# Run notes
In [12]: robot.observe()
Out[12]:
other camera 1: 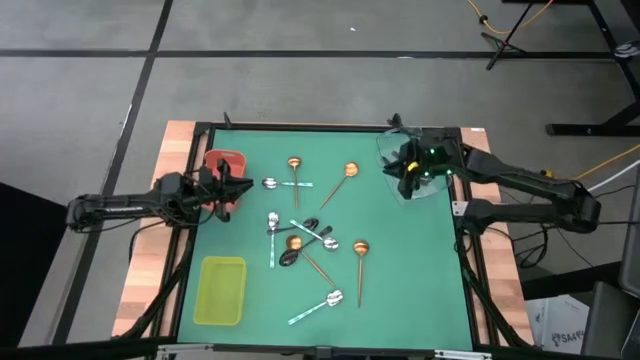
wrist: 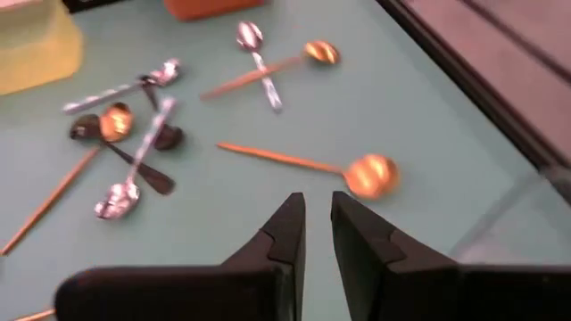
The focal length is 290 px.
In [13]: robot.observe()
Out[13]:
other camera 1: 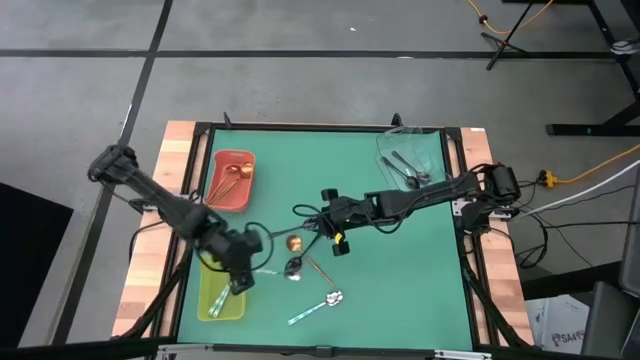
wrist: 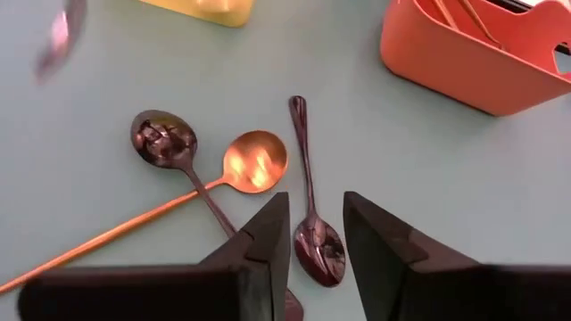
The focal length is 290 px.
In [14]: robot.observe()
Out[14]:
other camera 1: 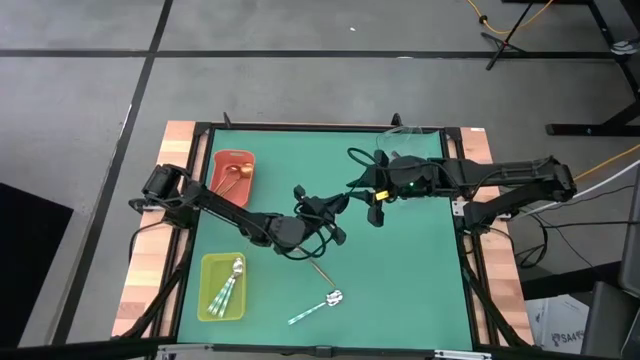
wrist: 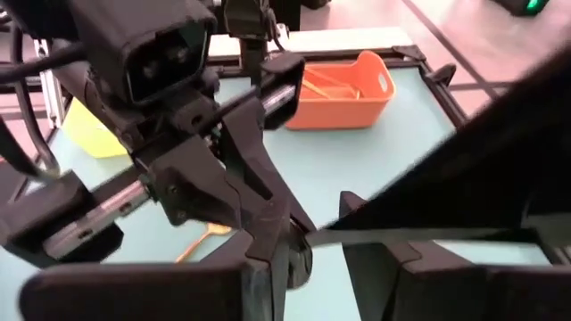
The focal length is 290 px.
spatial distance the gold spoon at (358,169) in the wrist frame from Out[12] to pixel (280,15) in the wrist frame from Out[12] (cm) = 32.1
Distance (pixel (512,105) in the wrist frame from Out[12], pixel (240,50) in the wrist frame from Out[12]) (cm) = 36.2
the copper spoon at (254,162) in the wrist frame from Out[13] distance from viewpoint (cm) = 22.6
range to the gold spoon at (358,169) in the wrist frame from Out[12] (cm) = 29.8
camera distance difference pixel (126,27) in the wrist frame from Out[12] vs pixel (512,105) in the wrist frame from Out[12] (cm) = 19.2
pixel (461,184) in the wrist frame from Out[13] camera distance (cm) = 28.9
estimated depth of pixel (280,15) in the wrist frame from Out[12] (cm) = 47.9
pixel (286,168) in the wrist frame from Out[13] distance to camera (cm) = 25.0
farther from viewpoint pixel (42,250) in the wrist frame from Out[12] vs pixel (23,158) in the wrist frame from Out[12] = pixel (23,158) in the wrist frame from Out[12]
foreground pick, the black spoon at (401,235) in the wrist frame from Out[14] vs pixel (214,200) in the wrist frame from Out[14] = black spoon at (401,235) in the wrist frame from Out[14]
